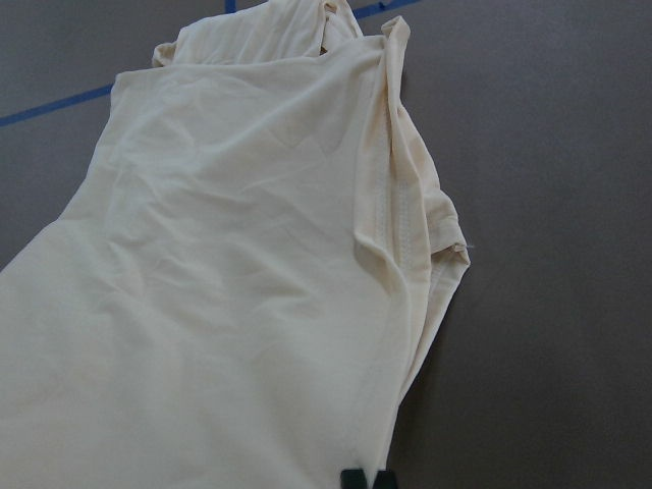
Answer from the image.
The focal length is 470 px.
What distance separates pixel (51, 64) from the camera? (in centimeters) Leave out the unit.

45.4

Find out if pixel (404, 374) is farther than 50 cm from the camera
True or false?

false

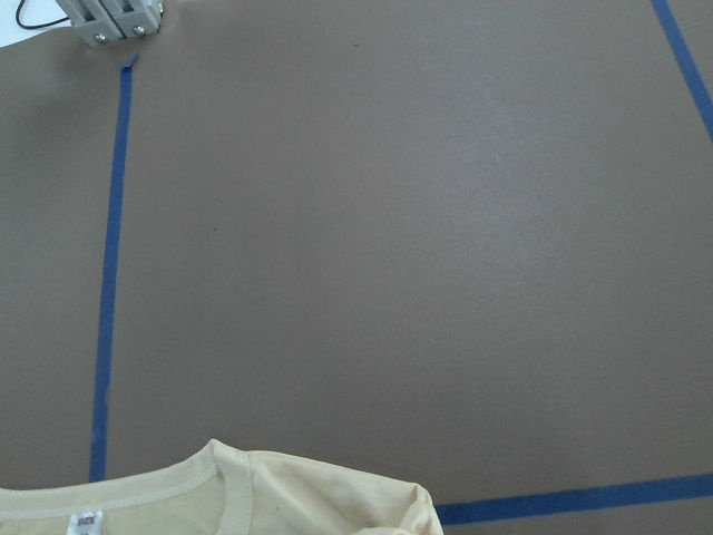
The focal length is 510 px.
What distance separates pixel (350, 224) from the camera? (in centimeters) Leave out the unit.

33.4

Find out if pixel (86, 21) is farther than 20 cm from the camera
True or false?

true

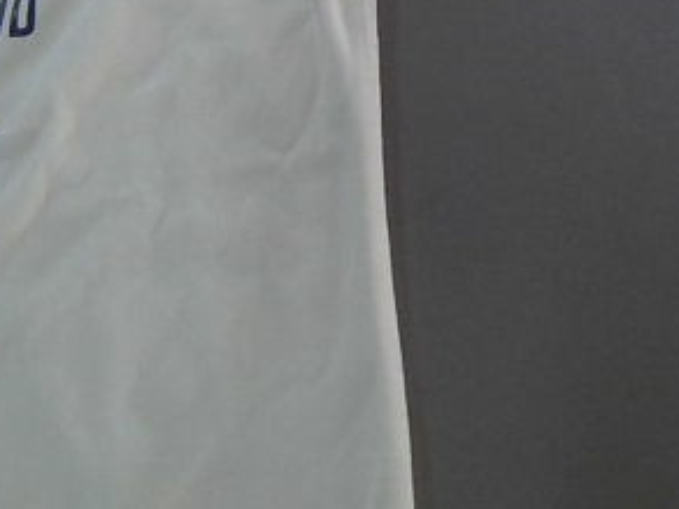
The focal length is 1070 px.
What distance separates pixel (347, 389) from the camera? (in centimeters) Leave out the unit.

28.6

Find out if pixel (656, 419) is farther than 50 cm from the camera
True or false?

false

